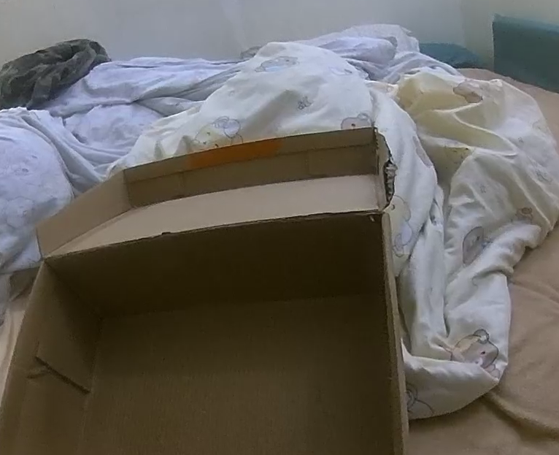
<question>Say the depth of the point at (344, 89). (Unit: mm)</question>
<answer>Depth: 528 mm.</answer>
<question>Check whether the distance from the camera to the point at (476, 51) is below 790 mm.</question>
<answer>no</answer>
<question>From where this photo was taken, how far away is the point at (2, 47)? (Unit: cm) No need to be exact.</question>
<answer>Close to 148 cm.</answer>
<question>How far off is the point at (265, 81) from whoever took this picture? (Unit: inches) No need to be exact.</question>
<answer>Roughly 22 in from the viewpoint.</answer>
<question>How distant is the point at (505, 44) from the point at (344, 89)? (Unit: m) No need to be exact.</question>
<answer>Close to 1.18 m.</answer>
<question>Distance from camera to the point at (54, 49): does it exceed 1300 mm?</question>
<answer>no</answer>
